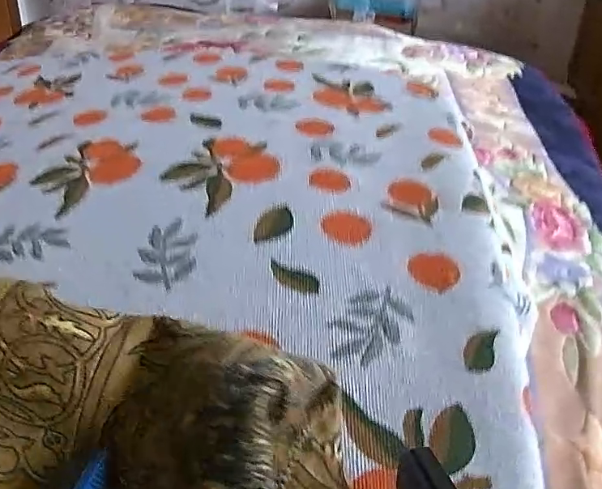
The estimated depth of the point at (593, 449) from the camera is 16.0 inches.
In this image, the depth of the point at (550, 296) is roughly 22.3 inches.
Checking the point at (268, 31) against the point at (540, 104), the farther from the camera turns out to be the point at (268, 31).
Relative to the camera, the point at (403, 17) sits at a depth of 68.6 inches.
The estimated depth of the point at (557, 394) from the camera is 18.1 inches.
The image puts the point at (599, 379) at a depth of 18.7 inches.
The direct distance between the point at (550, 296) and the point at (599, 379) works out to 4.9 inches.
